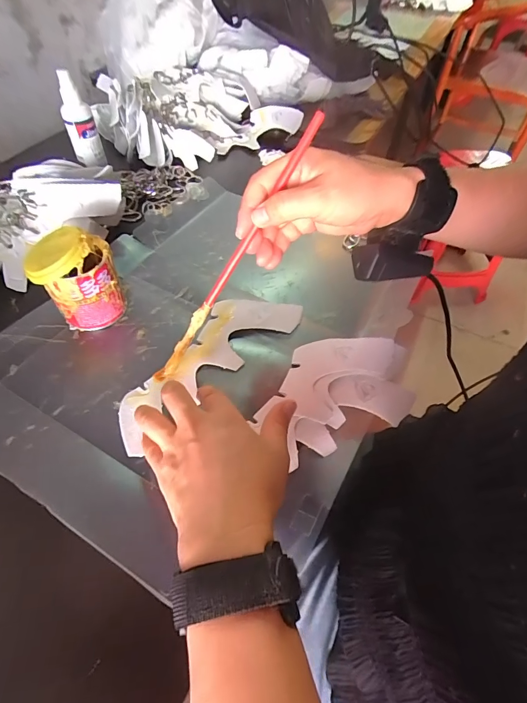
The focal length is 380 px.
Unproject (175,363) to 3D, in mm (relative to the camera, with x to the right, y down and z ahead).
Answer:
(-81, 11, 348)

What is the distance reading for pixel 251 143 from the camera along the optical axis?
0.644 metres

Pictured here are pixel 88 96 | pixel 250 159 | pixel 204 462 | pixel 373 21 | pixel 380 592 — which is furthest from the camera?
pixel 373 21

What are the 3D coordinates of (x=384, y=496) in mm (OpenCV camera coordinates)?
(108, 130, 338)

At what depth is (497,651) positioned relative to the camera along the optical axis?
15.2cm

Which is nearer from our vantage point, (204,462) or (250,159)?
(204,462)

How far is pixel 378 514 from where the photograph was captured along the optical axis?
0.337 m

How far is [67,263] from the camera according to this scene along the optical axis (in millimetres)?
332

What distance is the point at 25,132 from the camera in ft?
2.295

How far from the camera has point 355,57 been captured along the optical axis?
671 millimetres

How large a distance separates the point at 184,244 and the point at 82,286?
16.5 centimetres

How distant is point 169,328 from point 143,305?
0.160ft

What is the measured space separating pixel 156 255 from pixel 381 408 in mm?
313

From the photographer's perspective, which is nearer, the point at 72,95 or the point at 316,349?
the point at 316,349

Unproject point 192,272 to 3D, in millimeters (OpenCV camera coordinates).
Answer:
(-83, -92, 436)

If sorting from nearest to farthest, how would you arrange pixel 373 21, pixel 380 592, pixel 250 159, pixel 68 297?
pixel 380 592, pixel 68 297, pixel 250 159, pixel 373 21

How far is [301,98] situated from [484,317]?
117.0 cm

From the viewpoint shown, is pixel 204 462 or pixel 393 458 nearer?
pixel 204 462

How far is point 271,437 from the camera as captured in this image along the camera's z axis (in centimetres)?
26.2

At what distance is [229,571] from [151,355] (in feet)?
0.785

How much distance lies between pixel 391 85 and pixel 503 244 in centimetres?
68.9

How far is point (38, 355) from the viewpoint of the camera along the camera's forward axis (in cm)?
36.8

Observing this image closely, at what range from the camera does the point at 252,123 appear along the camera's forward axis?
0.654m
